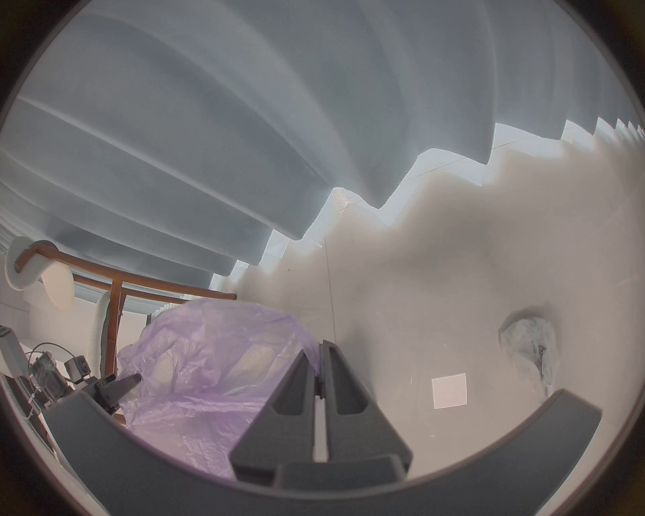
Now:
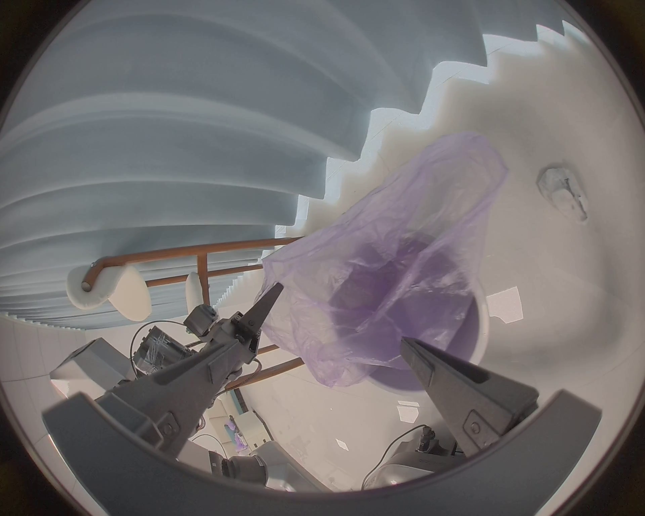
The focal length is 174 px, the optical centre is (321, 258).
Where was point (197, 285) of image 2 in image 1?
[102, 311]
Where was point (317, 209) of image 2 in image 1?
[253, 271]
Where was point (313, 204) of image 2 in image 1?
[249, 266]
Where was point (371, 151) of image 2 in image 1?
[319, 232]
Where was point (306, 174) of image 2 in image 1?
[242, 236]
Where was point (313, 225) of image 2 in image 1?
[245, 283]
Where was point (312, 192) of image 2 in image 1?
[244, 257]
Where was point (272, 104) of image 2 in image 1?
[194, 159]
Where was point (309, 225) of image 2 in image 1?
[243, 282]
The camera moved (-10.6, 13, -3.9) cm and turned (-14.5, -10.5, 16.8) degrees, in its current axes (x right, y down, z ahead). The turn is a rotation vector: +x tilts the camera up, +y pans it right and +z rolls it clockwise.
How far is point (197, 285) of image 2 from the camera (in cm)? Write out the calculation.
Match in image 1: (102, 311)
Lens distortion: too large to triangulate
Estimated depth ≈ 41.8 cm
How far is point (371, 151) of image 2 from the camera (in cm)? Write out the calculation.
Match in image 1: (319, 232)
Lens distortion: too large to triangulate
Estimated depth ≈ 44.0 cm
